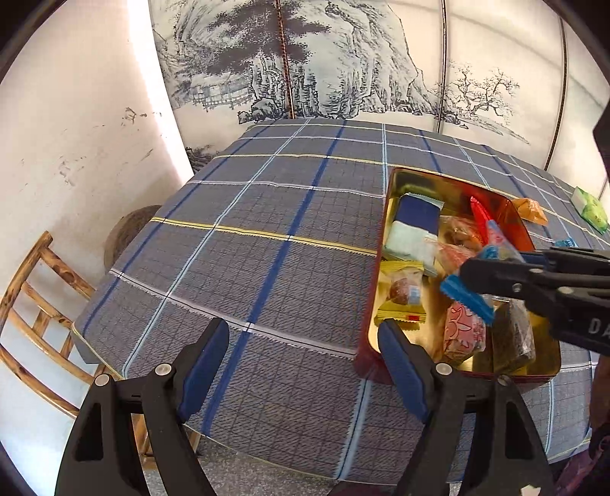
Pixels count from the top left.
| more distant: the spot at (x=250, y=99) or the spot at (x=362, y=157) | the spot at (x=250, y=99) |
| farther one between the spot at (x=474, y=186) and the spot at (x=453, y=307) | the spot at (x=474, y=186) |
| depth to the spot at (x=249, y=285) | 22.1 cm |
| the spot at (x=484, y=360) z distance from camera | 14.5 cm |
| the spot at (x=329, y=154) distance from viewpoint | 40.5 cm |
